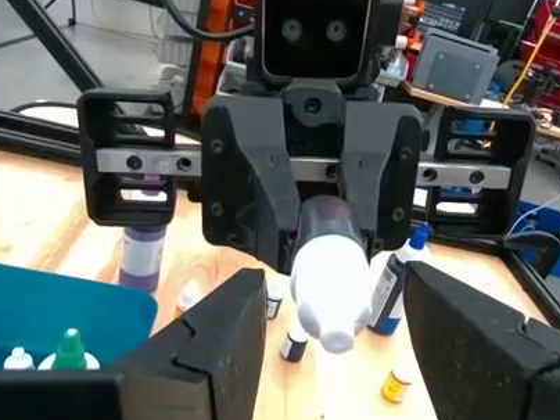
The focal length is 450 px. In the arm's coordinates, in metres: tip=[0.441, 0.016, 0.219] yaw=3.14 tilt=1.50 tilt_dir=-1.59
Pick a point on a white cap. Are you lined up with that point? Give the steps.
White cap: at (329, 268)
Going straight down, the gripper lands at: (338, 279)
Offset right in the image ≈ -0.006 m
Offset up in the image ≈ -0.012 m, after correcting for the viewing angle (in raw pixels, the point is above the landing spot)
Image right, in the arm's axes = (cos(yaw), sin(yaw)) = (cos(3.14), sin(3.14)) = (-1.000, 0.002)
Image up, in the arm's axes = (-sin(yaw), cos(yaw)) = (-0.002, -1.000)
Move = offset right × image right + offset up × image up = -0.006 × (-1.000, 0.002) + (-0.012) × (-0.002, -1.000) = (0.006, 0.012) m
Target = tip + move = (0.441, 0.016) + (0.006, 0.012) = (0.447, 0.028) m
Distance to move = √(0.006² + 0.012²) = 0.013 m
Lined up (within 0.02 m)? 0.013 < 0.02, so yes
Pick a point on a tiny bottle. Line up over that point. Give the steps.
Tiny bottle: at (388, 305)
Going straight down, the gripper lands at: (338, 279)
Offset right in the image ≈ 0.123 m
Offset up in the image ≈ 0.250 m, after correcting for the viewing angle (in raw pixels, the point is below the landing spot)
Image right, in the arm's axes = (cos(yaw), sin(yaw)) = (cos(3.14), sin(3.14)) = (-1.000, 0.002)
Image up, in the arm's axes = (-sin(yaw), cos(yaw)) = (-0.002, -1.000)
Move = offset right × image right + offset up × image up = 0.123 × (-1.000, 0.002) + 0.250 × (-0.002, -1.000) = (-0.123, -0.250) m
Target = tip + move = (0.441, 0.016) + (-0.123, -0.250) = (0.318, -0.234) m
Distance to move = √((-0.123)² + (-0.250)²) = 0.279 m
Lined up before the move (within 0.02 m)? 0.279 ≥ 0.02, so no
